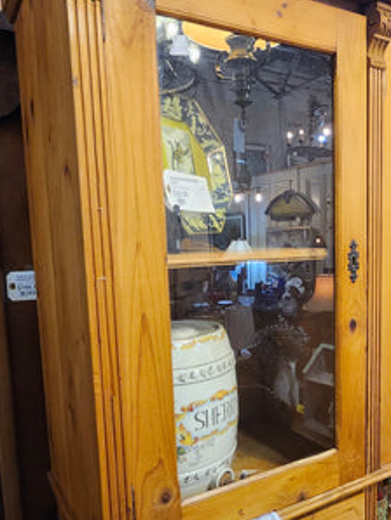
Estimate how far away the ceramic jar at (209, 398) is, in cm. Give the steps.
Opposite edges: (202, 319), (210, 489)
Actual size ≈ 25.8 cm
Apparent size = √((210 − 202)² + (489 − 319)²) = 170 px
Focal length ≈ 500 px
Distance = focal length × actual size / apparent size = 500 × 25.8 / 170 = 75.9 cm
